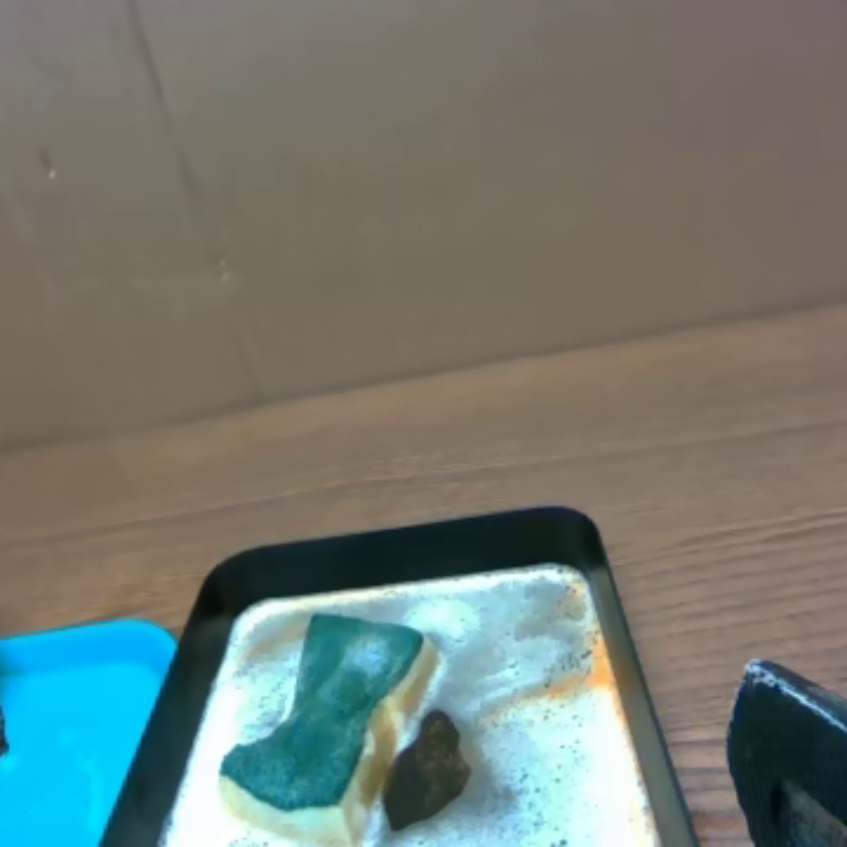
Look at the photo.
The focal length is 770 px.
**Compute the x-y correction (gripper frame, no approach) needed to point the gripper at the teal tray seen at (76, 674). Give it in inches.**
5.8 inches to the left, 8.2 inches down

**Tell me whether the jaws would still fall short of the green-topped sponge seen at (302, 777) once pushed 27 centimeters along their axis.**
no

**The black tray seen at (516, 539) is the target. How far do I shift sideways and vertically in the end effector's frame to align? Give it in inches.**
2.9 inches to the right, 5.2 inches down

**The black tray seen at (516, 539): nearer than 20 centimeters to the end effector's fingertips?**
no

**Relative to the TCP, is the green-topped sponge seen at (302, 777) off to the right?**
no

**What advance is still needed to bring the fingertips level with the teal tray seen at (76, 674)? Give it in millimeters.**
226 millimeters

